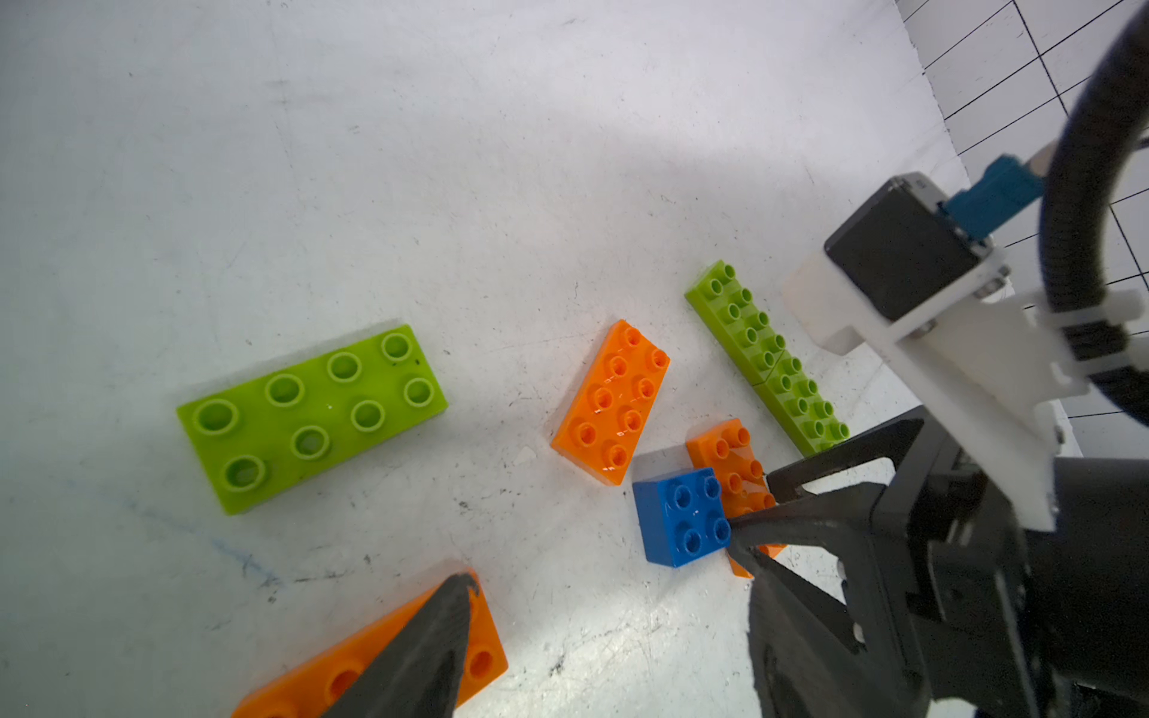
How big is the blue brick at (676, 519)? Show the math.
True size: about 3.6 cm
Edge pixels: (640, 527), (722, 510)
Size in pixels = sqrt((722 - 640)^2 + (527 - 510)^2) = 84 px
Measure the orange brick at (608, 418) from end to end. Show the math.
True size: about 6.4 cm
Edge pixels: (583, 468), (649, 341)
Size in pixels = sqrt((649 - 583)^2 + (468 - 341)^2) = 143 px
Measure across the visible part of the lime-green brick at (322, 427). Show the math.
True size: about 3.0 cm
Edge pixels: (292, 366), (339, 462)
Size in pixels = sqrt((339 - 292)^2 + (462 - 366)^2) = 107 px
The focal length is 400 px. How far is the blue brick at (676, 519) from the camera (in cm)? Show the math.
Depth = focal length * true size / size in pixels = 400 * 3.6 / 84 = 17.1 cm
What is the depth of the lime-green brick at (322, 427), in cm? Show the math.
Depth = focal length * true size / size in pixels = 400 * 3.0 / 107 = 11.2 cm
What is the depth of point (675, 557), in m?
0.16
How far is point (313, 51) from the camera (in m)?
0.16
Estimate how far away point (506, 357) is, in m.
0.16
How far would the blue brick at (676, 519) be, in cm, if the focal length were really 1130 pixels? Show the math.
Depth = focal length * true size / size in pixels = 1130 * 3.6 / 84 = 48.4 cm
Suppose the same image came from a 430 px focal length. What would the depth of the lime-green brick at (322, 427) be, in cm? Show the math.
Depth = focal length * true size / size in pixels = 430 * 3.0 / 107 = 12.1 cm
